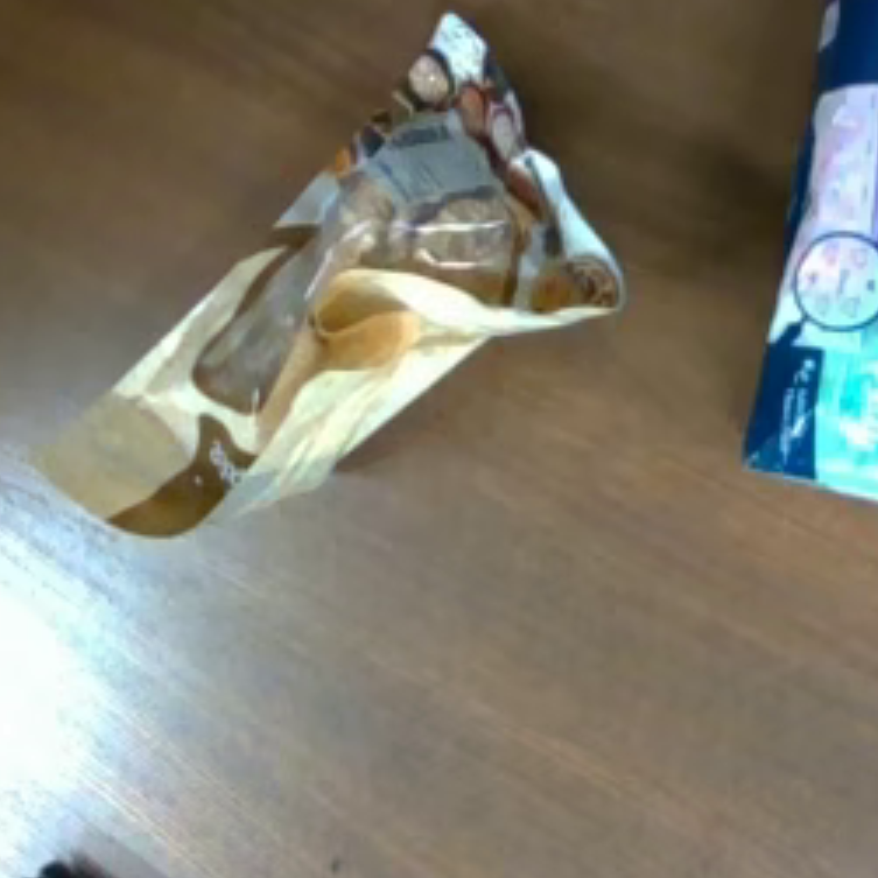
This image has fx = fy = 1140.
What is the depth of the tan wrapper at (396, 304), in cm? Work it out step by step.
Physical size ~ 17.2 cm
Edge pixels: (186, 529), (538, 153)
Size in pixels = sqrt((538 - 186)**2 + (529 - 153)**2) = 515 px
Depth = focal length * physical size / size in pixels = 1140 * 17.2 / 515 = 38.1 cm
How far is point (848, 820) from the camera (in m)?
0.36
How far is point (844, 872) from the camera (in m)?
0.36
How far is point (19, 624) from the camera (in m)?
0.47
